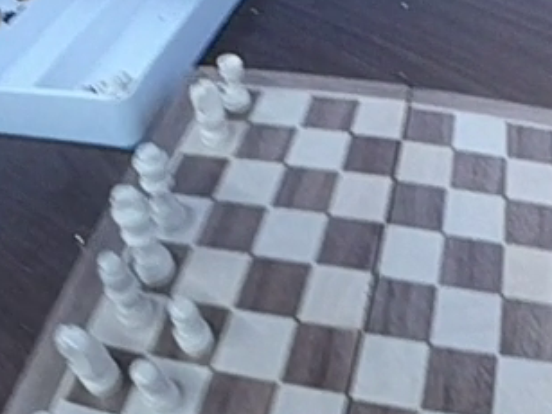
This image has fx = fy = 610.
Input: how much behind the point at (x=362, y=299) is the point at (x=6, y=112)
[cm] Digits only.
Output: 12.9
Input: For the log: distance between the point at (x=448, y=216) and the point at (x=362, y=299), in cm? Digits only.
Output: 6.5
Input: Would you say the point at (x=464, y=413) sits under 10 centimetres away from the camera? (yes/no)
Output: No.
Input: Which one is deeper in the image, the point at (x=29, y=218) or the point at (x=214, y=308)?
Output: point at (x=29, y=218)
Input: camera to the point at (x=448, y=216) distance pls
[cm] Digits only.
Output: 29.1
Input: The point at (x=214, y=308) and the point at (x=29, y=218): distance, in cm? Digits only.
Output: 15.4
